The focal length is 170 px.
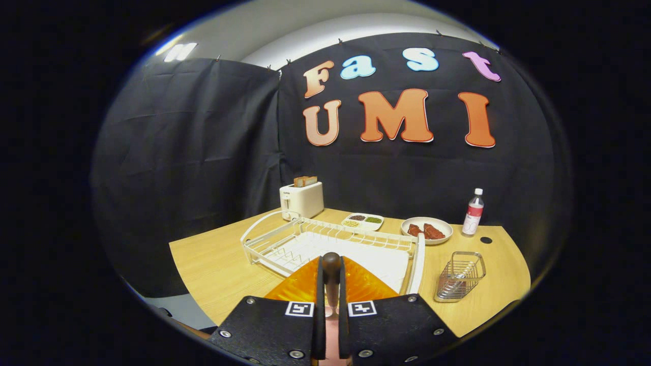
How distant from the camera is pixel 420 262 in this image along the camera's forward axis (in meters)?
0.202

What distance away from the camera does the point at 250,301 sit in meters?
0.060

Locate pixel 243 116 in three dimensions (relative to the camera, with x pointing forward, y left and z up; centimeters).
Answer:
(86.8, 55.5, 54.2)

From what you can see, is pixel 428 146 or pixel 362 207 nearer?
pixel 428 146

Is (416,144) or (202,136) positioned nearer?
(416,144)

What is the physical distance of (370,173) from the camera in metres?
0.779

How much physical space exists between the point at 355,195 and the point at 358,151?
0.845ft

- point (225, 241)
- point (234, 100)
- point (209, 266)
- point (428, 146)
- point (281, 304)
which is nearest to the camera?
point (281, 304)

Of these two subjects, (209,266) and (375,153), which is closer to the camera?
(209,266)

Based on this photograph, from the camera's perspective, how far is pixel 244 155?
3.003 ft

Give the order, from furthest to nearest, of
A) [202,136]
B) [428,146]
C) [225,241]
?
[202,136] > [428,146] > [225,241]

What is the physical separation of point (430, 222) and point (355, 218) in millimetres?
309

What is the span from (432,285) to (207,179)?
3.611 ft

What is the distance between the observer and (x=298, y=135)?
3.259 ft

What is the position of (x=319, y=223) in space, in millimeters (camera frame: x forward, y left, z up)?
(494, 34, -119)

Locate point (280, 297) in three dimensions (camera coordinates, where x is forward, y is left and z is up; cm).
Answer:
(7.6, 2.9, -7.3)

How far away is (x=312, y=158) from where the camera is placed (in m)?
0.967

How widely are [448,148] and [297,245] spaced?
709mm

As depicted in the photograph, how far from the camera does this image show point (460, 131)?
495mm

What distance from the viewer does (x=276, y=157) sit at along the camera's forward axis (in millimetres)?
1054

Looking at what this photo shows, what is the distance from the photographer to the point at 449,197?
1.910 feet

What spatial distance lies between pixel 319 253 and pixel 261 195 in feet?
2.427

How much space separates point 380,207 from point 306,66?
1.175m
